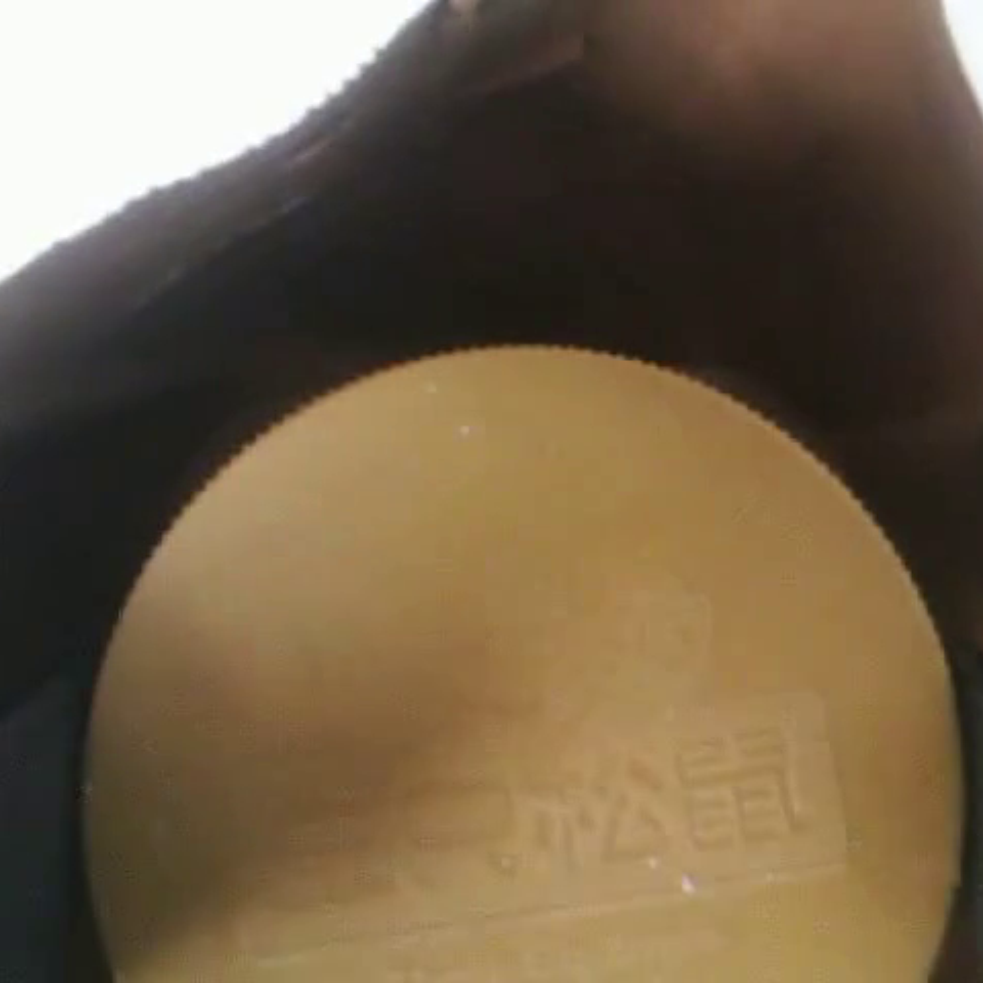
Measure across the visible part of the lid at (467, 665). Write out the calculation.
Real span: about 8.6 cm
Endpoints: (105, 665), (945, 665)
Span in pixels = 945 - 105 = 840 px
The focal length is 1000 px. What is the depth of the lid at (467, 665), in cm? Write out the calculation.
Distance = focal length * real span / span in pixels = 1000 * 8.6 / 840 = 10.2 cm
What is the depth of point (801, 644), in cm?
10.4
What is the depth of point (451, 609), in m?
0.102
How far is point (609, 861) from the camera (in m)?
0.100
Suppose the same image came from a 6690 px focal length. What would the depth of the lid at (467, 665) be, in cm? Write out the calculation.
Distance = focal length * real span / span in pixels = 6690 * 8.6 / 840 = 68.5 cm
